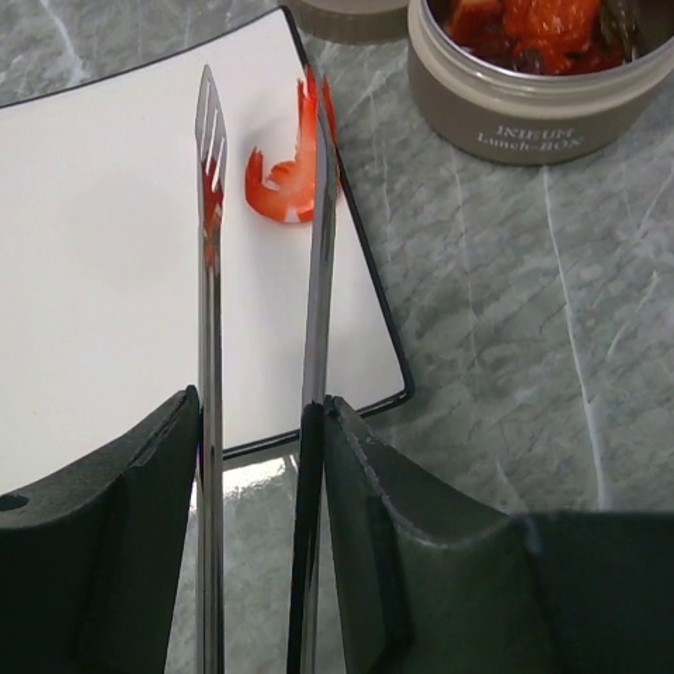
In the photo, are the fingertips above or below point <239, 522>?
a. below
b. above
b
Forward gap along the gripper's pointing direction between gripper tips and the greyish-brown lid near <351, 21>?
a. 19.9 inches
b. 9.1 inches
b
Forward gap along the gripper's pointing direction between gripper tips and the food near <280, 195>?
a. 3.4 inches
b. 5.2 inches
b
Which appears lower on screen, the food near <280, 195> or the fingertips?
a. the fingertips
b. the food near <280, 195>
a
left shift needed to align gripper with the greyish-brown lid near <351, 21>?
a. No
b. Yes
a
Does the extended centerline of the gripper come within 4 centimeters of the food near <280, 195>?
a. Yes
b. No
a
